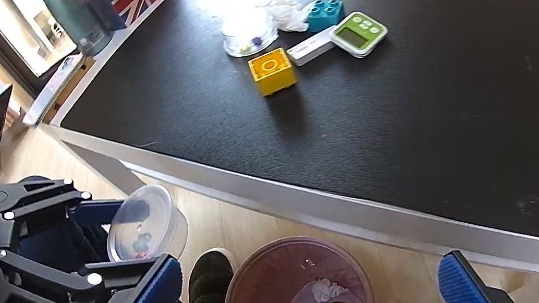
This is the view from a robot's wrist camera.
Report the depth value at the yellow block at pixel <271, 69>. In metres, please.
Looks like 0.258 m.

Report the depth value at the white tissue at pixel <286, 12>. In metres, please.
Looks like 0.299 m.

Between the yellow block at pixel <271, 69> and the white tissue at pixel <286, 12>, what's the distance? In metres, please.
I'd say 0.087 m.

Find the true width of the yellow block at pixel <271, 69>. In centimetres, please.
My estimate is 3.4 cm.

